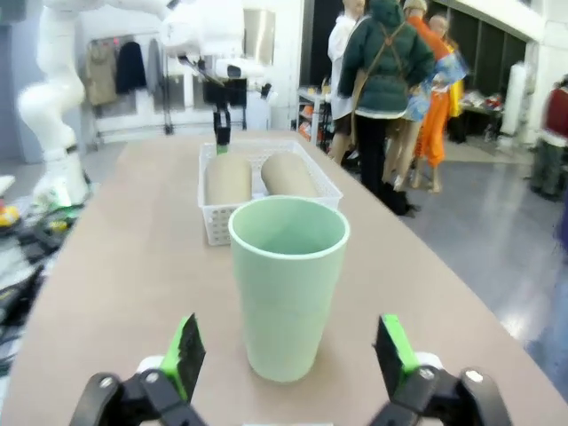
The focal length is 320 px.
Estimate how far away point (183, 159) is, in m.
0.811
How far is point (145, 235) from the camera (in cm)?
49.2
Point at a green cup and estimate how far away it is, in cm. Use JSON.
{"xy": [288, 284], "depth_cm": 20.8}
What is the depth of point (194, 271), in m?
0.426
